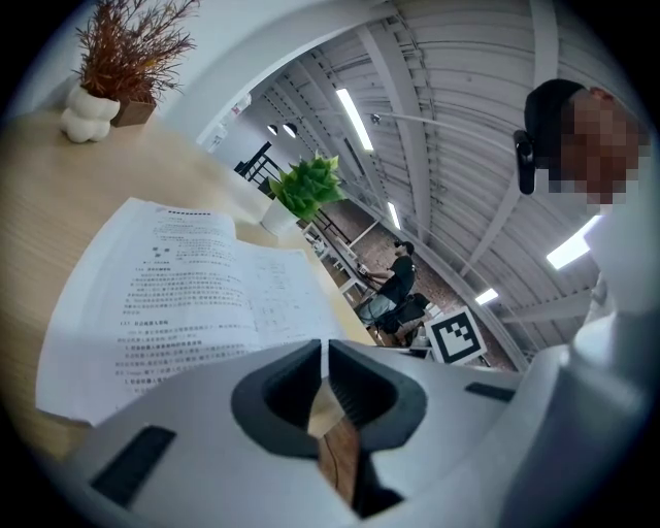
Input: So how far away from us is point column 353, row 223 in this picture, in metres? Answer in JSON.
Output: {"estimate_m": 4.74}
Input: From where this photo was taken, how far away is point column 335, row 355, in metres? Answer in JSON.
Output: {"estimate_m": 0.09}
Input: Looking at this photo, what's the depth of point column 409, row 233, in metres? Answer in JSON.
Output: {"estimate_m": 4.22}
Input: Which one is more distant from the lens: point column 359, row 187 or point column 329, row 299? Answer in JSON.
Output: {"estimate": "point column 359, row 187"}
Input: Distance of point column 458, row 238 from the lens, in metres? Answer in JSON.
Output: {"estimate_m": 2.97}
Input: Camera-to-point column 380, row 204 range, in metres? Answer in JSON.
Output: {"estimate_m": 4.47}
